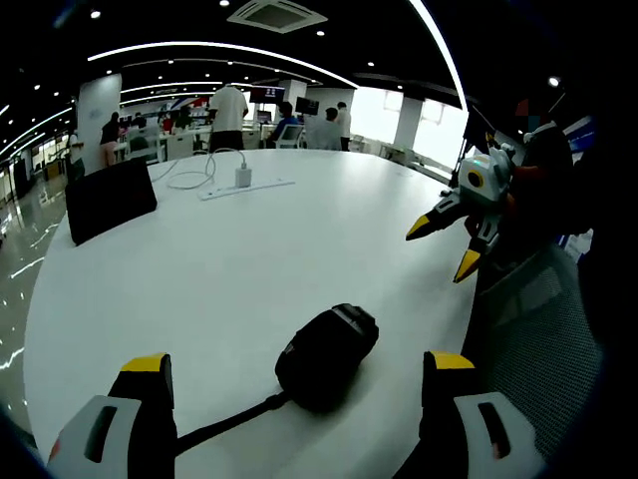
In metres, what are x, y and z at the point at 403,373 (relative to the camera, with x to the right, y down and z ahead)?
(0.106, 0.134, 0.189)

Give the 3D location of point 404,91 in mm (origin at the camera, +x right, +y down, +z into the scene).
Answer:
(2492, -4111, 3874)

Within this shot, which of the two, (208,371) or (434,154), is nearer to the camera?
(208,371)

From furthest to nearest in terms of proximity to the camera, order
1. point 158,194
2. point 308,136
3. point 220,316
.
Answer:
point 308,136, point 158,194, point 220,316

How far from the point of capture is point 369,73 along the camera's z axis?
3.76 metres

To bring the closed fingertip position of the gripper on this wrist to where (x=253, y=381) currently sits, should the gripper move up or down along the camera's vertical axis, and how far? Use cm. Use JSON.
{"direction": "down", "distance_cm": 6.2}

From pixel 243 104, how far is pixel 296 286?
9.176ft

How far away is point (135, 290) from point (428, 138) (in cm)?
576.4

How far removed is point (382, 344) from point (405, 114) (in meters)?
5.84

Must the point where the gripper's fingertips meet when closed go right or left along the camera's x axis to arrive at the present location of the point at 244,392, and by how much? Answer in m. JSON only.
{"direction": "left", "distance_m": 0.060}

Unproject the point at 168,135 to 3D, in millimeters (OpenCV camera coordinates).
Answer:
(-1899, -1600, 2146)

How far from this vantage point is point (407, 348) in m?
0.22

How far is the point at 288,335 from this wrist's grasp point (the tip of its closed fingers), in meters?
0.11

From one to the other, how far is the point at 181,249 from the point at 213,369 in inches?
8.30

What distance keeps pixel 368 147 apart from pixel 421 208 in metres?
5.26

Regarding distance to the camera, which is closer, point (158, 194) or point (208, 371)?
point (208, 371)

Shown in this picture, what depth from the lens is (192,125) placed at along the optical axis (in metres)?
2.48

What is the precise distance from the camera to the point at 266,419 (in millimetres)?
139

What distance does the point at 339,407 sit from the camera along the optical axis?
156mm

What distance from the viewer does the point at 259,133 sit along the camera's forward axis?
9.670 ft

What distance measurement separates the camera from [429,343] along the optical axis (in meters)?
0.22

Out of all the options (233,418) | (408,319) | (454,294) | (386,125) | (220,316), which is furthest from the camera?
(386,125)

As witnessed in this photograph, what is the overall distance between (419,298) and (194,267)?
339 millimetres

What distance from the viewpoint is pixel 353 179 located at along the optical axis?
0.82 metres

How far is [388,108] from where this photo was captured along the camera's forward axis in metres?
4.38

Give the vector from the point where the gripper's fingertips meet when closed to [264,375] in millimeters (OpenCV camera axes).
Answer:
(-44, 59, 59)

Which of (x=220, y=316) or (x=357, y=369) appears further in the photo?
(x=220, y=316)
